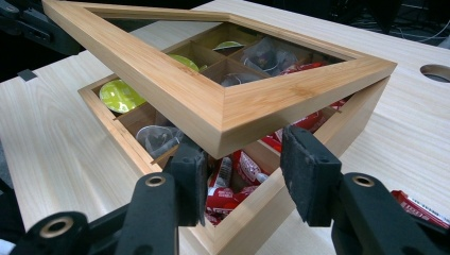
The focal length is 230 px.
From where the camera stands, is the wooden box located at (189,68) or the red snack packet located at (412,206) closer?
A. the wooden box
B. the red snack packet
A. the wooden box
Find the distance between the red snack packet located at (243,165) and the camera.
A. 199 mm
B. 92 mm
A. 199 mm
